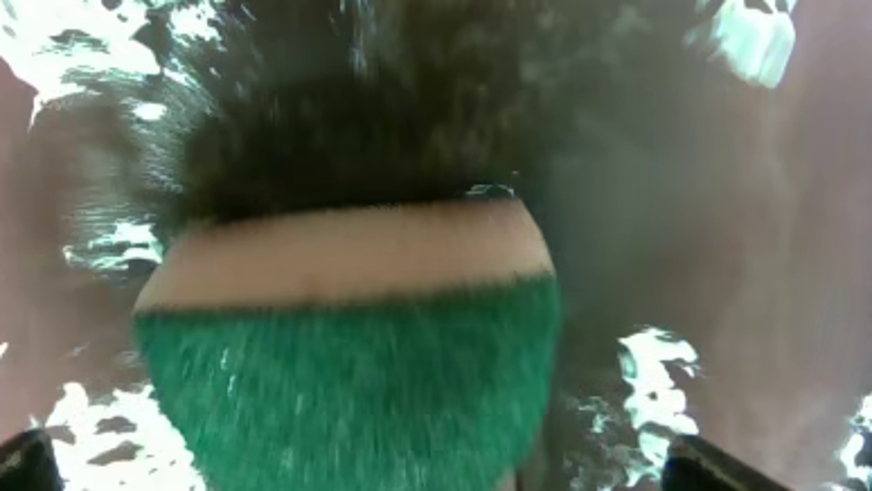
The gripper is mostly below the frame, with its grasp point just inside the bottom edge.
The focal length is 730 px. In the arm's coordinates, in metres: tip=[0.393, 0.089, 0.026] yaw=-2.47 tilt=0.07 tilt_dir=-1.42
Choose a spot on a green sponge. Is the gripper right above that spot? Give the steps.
Green sponge: pixel (352, 422)
Spot straight below the gripper: (354, 472)
Error right in the picture ~ -0.001 m
Error up in the picture ~ 0.011 m
Picture right, in the arm's axes = (cos(yaw), sin(yaw)) = (cos(-2.47), sin(-2.47)) = (-0.783, -0.622)
Picture up, in the arm's axes = (-sin(yaw), cos(yaw)) = (0.622, -0.783)
Move = error right * picture right + error up * picture up = -0.001 * (-0.783, -0.622) + 0.011 * (0.622, -0.783) = (0.008, -0.008) m
Goal = tip + move = (0.393, 0.089) + (0.008, -0.008) = (0.401, 0.081) m
Distance to move = sqrt(0.008**2 + (-0.008)**2) = 0.011 m
Lined up (within 0.02 m)? 0.011 < 0.02, so yes
